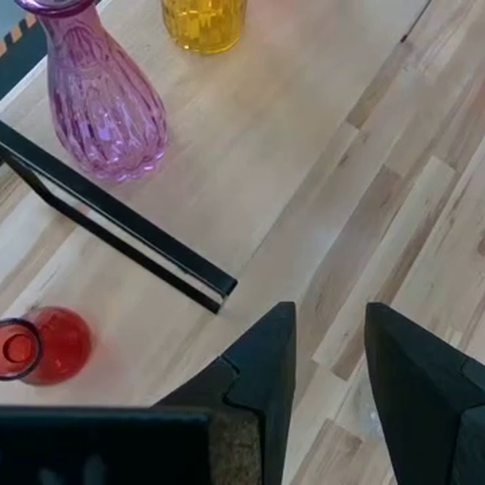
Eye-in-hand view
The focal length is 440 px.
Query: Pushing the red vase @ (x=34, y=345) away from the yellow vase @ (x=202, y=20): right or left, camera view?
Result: left
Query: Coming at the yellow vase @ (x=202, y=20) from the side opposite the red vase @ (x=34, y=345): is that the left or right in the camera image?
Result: right
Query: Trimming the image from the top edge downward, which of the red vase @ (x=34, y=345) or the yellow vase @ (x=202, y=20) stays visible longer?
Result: the red vase
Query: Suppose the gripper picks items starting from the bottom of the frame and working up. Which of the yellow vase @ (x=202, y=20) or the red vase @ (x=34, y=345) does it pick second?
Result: the yellow vase
